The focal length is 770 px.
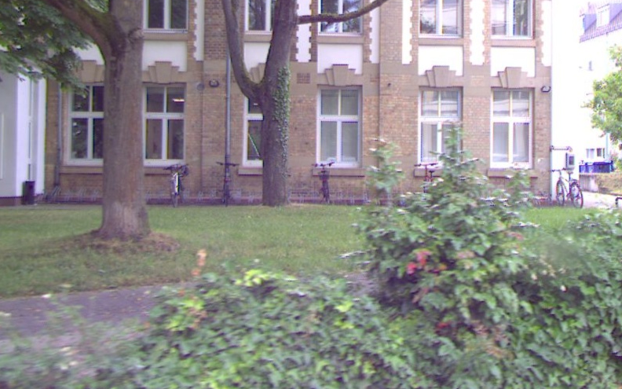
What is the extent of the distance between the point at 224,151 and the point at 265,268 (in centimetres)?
1441

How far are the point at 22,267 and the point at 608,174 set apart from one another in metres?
32.6

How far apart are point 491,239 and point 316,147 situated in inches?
740

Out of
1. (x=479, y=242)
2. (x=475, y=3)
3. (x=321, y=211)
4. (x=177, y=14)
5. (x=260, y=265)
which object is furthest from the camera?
(x=177, y=14)

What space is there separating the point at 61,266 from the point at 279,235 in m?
3.80

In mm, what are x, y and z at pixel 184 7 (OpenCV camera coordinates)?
(-3593, -5104, 21927)

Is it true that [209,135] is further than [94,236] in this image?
Yes

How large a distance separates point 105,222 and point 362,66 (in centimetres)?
1381

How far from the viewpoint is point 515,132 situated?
22.8 m

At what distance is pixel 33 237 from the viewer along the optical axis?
918 cm

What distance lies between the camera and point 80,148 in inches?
1065

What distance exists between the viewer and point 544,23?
21822 millimetres

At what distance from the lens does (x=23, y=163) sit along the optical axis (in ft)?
70.3

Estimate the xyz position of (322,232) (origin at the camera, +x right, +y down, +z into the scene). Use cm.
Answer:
(17, 50, 1111)

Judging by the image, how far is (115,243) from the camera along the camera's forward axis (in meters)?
8.87

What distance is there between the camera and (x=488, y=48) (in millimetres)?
21926

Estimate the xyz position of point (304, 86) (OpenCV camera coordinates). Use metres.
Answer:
(-0.17, -2.96, 21.97)

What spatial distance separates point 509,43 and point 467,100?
201cm

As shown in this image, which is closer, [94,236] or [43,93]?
[94,236]

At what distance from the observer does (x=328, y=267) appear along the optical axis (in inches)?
317

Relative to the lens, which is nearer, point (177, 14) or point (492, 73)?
point (492, 73)

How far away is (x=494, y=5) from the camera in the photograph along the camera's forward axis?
26.8 metres

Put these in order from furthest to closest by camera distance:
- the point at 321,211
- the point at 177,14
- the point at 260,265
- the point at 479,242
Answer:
the point at 177,14, the point at 321,211, the point at 260,265, the point at 479,242
